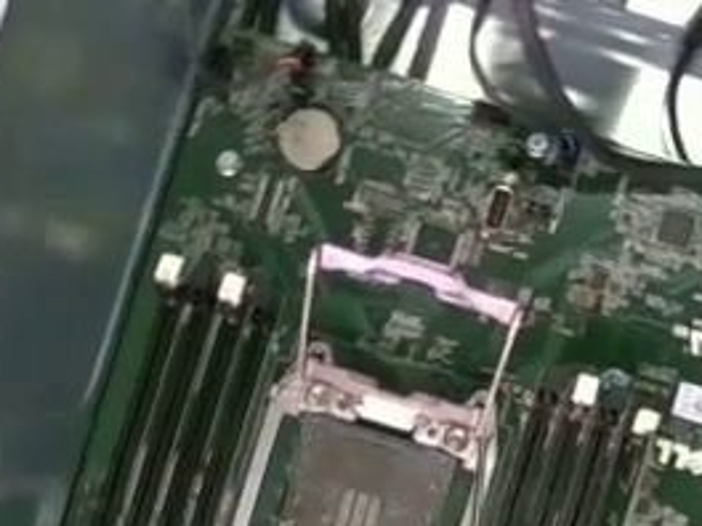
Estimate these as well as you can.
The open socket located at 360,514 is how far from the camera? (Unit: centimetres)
33.8 cm from the camera.
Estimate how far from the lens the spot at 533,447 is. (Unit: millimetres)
Approximately 333 mm.
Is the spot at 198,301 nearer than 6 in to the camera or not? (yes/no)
no
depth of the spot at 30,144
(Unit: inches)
I'd say 10.2 in.
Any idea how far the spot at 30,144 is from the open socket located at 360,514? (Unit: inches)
~6.1 in
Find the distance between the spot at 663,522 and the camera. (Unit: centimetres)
About 33.1 cm.
